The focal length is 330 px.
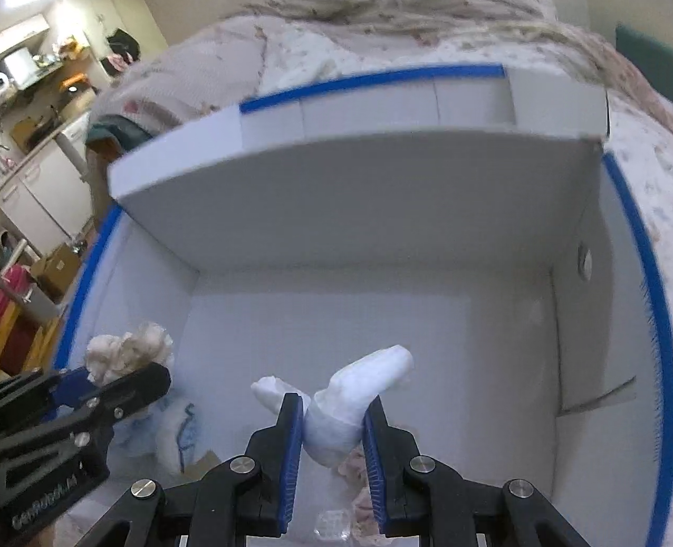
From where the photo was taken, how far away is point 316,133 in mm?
376

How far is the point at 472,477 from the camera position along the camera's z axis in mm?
159

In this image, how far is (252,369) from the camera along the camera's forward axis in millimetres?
243

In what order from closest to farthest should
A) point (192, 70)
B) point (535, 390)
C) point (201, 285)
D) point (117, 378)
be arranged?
point (117, 378) → point (535, 390) → point (201, 285) → point (192, 70)

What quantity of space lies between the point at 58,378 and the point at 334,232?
0.659ft

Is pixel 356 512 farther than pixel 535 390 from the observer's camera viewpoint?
No

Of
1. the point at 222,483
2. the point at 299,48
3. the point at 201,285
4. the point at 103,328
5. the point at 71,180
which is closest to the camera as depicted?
the point at 222,483

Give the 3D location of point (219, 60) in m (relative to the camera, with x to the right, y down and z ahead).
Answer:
(-0.267, -0.516, 0.612)

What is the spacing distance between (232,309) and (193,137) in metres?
0.201

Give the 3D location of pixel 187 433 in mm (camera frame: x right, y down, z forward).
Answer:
(-116, 120, 208)

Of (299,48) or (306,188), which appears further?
(299,48)

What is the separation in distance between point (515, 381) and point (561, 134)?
154 mm

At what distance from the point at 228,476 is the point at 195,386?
0.214 metres

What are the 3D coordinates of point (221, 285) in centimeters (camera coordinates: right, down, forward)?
(-11.1, 0.9, 29.9)

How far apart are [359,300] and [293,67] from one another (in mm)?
743

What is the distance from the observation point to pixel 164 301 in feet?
0.886

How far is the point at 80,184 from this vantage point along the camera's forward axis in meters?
1.992

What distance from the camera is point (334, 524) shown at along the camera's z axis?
14.5 centimetres

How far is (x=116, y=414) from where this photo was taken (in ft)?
0.356

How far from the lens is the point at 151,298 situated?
25.5cm

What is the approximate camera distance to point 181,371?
10.40 inches

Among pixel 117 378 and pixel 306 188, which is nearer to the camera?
pixel 117 378
